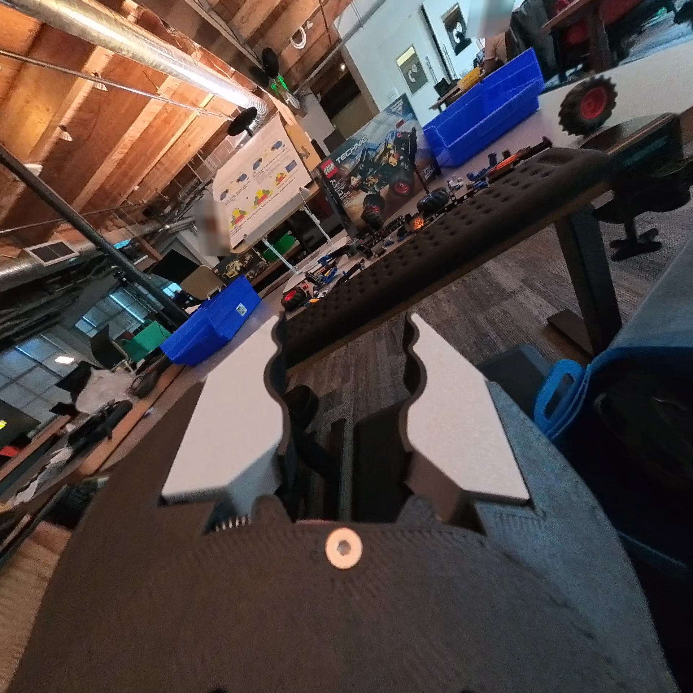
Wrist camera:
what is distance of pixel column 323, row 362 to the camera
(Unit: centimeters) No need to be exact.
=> 209 centimeters.
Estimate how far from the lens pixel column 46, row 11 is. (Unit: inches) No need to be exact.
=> 72 inches.
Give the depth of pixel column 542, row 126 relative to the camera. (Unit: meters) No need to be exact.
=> 0.51 meters.
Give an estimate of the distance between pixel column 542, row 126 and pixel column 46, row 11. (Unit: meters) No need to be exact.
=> 3.09 meters.
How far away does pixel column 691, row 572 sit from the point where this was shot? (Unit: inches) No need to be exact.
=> 18 inches.
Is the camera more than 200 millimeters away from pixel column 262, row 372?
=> No.
